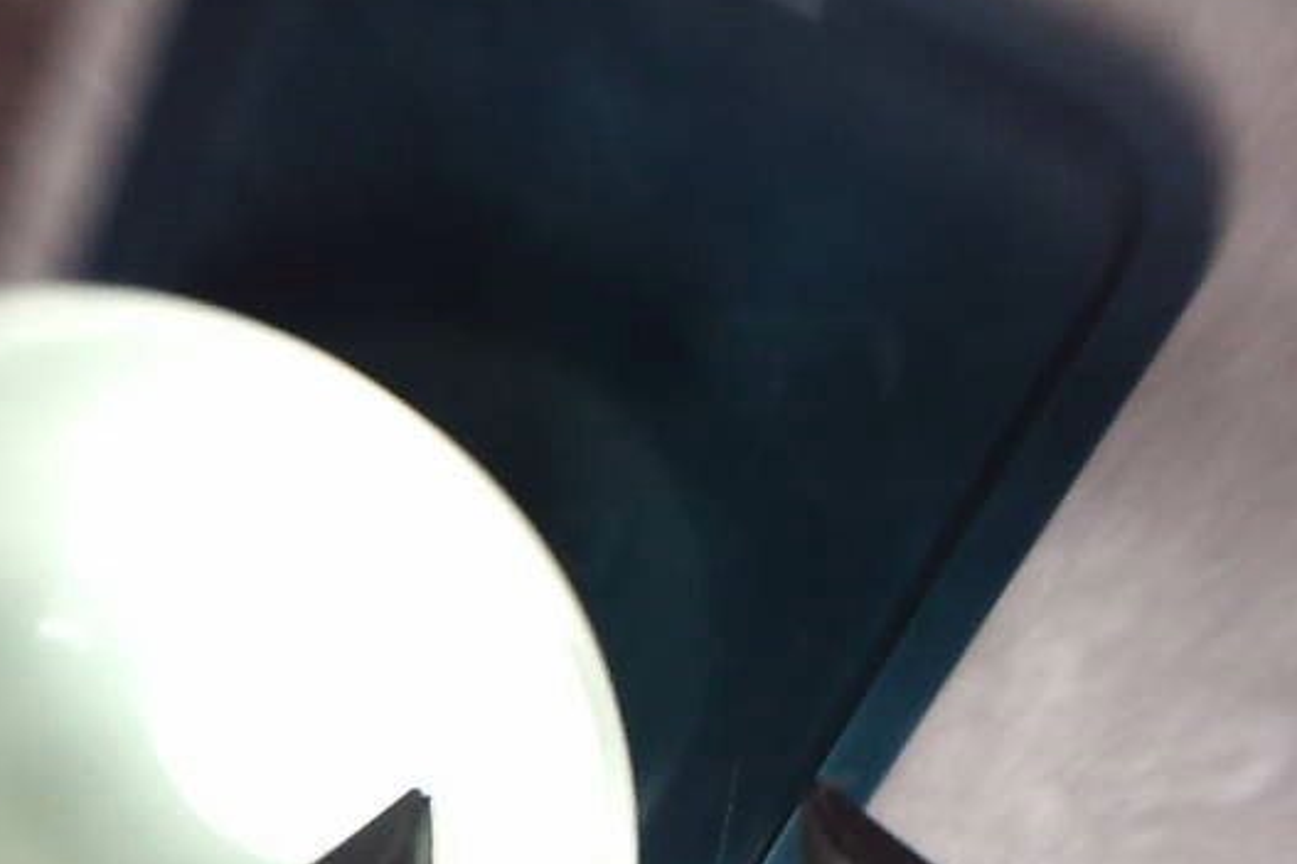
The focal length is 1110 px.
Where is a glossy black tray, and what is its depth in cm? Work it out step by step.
Pixel: (783, 274)
Endpoints: (135, 151), (949, 668)
Size in the image = sqrt((949 - 135)^2 + (668 - 151)^2) = 964 px
True size: about 15.7 cm
Depth = focal length * true size / size in the image = 1110 * 15.7 / 964 = 18.1 cm
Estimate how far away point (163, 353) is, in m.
0.129
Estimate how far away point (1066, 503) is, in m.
0.176
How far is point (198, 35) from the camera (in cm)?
17.9
